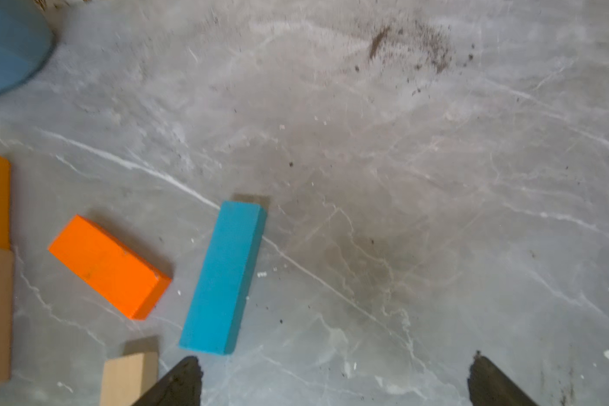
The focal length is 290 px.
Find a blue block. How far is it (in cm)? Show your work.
Position in the image: (216, 310)
Endpoints: (201, 271), (249, 284)
Span in the image = sqrt((249 - 201)^2 + (284 - 271)^2) = 50 px
Actual span ≈ 3.2 cm
Distance from the camera = focal length * actual span / span in the image = 290 * 3.2 / 50 = 18.6 cm
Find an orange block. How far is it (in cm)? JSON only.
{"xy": [104, 263], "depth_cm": 20.0}
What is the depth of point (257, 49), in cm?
28.7
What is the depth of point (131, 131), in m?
0.26
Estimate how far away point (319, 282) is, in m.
0.19
